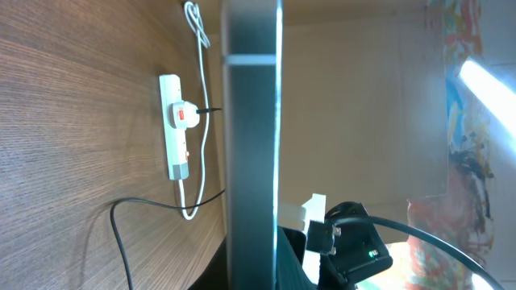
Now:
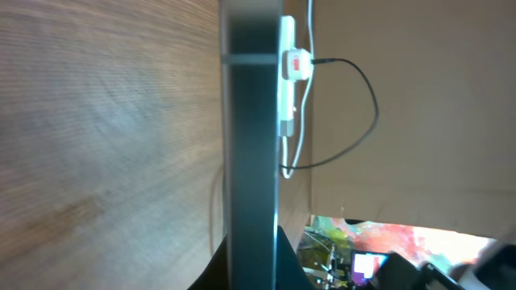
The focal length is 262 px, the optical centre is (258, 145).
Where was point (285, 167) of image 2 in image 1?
[184, 209]
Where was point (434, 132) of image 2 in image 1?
[319, 162]
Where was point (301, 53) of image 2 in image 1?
[184, 105]
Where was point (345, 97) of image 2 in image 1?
hidden
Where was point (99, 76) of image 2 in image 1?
out of view
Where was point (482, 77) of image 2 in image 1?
[342, 116]
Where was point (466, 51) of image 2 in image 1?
[328, 97]
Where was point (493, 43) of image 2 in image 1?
[344, 91]
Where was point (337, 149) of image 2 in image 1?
hidden
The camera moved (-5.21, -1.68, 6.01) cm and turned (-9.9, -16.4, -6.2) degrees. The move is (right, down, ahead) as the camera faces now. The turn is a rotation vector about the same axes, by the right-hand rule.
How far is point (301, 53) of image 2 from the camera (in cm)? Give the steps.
In image 1: (184, 105)
Lens distortion: small
With the camera's turn undone = (184, 105) rotated by (9.9, 16.4, 6.2) degrees = (267, 55)
Disparity in x = 267 - 301 = -34 px
Pixels from centre = 267 - 258 = 9 px
Depth = (focal length × move right - pixels from centre × move ahead) / disparity = (262 × (-5.21) - 9 × 6.01) / (-34) = (-1365.02 - 54.09) / (-34) = -1419.11 / (-34) = 41.7 cm
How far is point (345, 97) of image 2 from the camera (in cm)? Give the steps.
In image 1: hidden, so can't triangulate
Depth ≈ 79.9 cm
